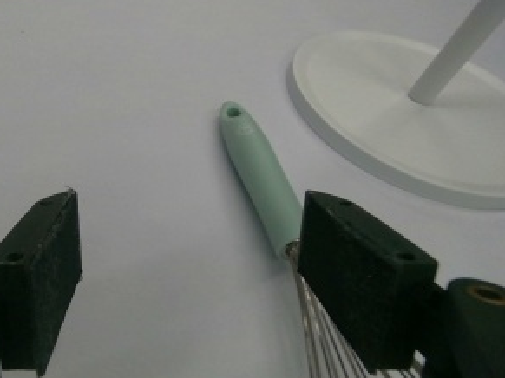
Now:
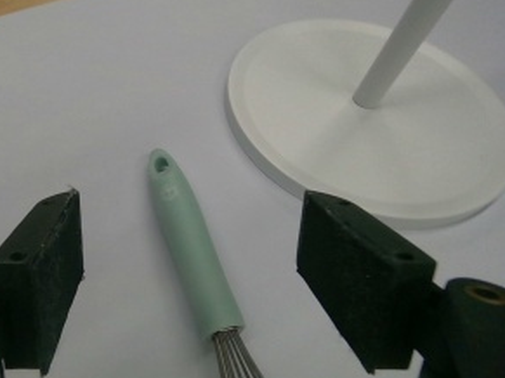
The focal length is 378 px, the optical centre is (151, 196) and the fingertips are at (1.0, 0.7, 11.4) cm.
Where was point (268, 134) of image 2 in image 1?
[330, 109]
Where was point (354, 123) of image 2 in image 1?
[410, 114]
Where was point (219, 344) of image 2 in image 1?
[294, 255]
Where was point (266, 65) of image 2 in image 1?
[327, 58]
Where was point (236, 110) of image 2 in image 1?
[302, 87]
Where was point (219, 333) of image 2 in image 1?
[293, 244]
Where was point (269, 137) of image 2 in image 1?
[332, 111]
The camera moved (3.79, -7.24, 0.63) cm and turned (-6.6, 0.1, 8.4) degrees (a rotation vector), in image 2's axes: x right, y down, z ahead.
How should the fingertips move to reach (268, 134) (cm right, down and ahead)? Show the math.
In image 1: (330, 109)
Lens distortion: small
With the camera's turn undone = (330, 109) rotated by (6.6, -0.1, -8.4) degrees = (318, 35)
Parallax in y = 35 - 134 = -99 px
Pixels from centre = 35 - 196 = -161 px
Depth = (focal length * move down - pixels from centre * move ahead) / parallax = (378 * (-7.24) - (-161) * 0.63) / (-99) = (-2736.72 - (-101.43)) / (-99) = -2635.29 / (-99) = 26.6 cm
Right of the camera = (x - centre x) * depth / focal length = (268 - 151) * 26.6 / 378 = 8.2 cm
Down from the camera = (y - centre y) * depth / focal length = (134 - 196) * 26.6 / 378 = -4.4 cm
Offset = (right, down, depth) - fingertips = (8.2, -4.4, 26.6) - (1.0, 0.7, 11.4) = (7.2, -5.1, 15.2) cm
Is that point where the fingertips would close? no
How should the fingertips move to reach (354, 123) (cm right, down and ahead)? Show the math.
In image 1: (410, 114)
Lens distortion: small
With the camera's turn undone = (410, 114) rotated by (6.6, -0.1, -8.4) degrees = (400, 28)
Parallax in y = 28 - 123 = -95 px
Pixels from centre = 28 - 196 = -168 px
Depth = (focal length * move down - pixels from centre * move ahead) / parallax = (378 * (-7.24) - (-168) * 0.63) / (-95) = (-2736.72 - (-105.84)) / (-95) = -2630.88 / (-95) = 27.7 cm
Right of the camera = (x - centre x) * depth / focal length = (354 - 151) * 27.7 / 378 = 14.9 cm
Down from the camera = (y - centre y) * depth / focal length = (123 - 196) * 27.7 / 378 = -5.3 cm
Offset = (right, down, depth) - fingertips = (14.9, -5.3, 27.7) - (1.0, 0.7, 11.4) = (13.9, -6.0, 16.3) cm
Is that point where the fingertips would close? no
